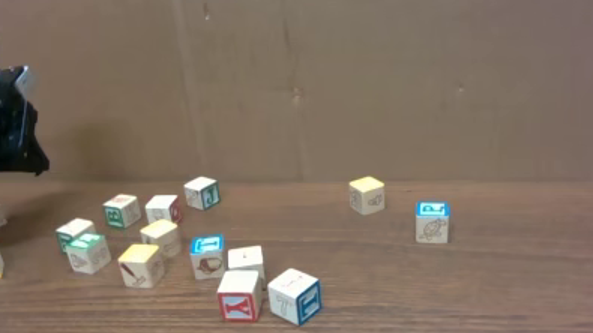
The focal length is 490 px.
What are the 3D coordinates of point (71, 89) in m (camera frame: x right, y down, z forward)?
(-0.332, -0.114, 0.703)

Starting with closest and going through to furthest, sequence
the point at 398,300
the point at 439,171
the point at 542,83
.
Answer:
the point at 398,300
the point at 542,83
the point at 439,171

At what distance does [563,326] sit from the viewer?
1.174ft

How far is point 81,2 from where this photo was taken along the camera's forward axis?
0.644m

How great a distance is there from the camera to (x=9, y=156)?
0.516 metres

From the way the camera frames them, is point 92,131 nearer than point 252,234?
No

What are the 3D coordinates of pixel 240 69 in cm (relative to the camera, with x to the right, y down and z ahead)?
(-7.1, -12.1, 62.0)

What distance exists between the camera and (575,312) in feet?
1.216

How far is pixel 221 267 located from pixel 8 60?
52.2cm

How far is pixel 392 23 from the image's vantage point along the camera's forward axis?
22.01 inches

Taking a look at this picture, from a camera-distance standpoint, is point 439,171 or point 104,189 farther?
point 104,189

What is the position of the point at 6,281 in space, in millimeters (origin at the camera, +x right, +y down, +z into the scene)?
(-305, 120, 484)

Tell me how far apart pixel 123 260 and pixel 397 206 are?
0.302 m

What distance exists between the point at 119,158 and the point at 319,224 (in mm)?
359

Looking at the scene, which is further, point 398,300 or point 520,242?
point 520,242

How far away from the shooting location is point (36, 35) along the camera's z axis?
685mm

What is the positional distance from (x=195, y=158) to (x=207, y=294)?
29.4 centimetres

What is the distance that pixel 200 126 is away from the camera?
2.188 ft

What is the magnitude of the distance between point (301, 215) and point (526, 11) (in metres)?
0.318

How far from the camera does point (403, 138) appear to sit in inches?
23.88

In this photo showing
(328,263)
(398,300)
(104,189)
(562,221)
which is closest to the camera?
(398,300)

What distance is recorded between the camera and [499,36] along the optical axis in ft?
1.777

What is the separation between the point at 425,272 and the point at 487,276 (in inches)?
1.98
